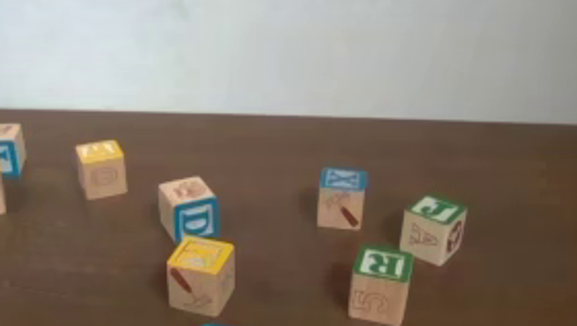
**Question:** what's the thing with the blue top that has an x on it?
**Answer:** a wooden alphabet block

**Question:** Is the spot at x=21, y=23 further back in the scene than the spot at x=240, y=324? Return a boolean.
**Answer:** true

**Question:** Does the camera see the yellow block located at x=200, y=273 at a greater distance than the spot at x=559, y=126? Return a boolean.
**Answer:** false

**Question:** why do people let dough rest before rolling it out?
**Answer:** resting relaxes the gluten so the dough stretches more easily and doesn't spring back.

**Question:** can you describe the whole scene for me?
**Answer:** several wooden letter blocks are scattered across a dark brown tabletop. they have blue, yellow and green faces with letters, plus some plain wood sides with printed pictures. behind the table is a plain pale wall.

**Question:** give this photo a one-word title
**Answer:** blocks

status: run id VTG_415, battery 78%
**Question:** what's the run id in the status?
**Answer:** VTG_415

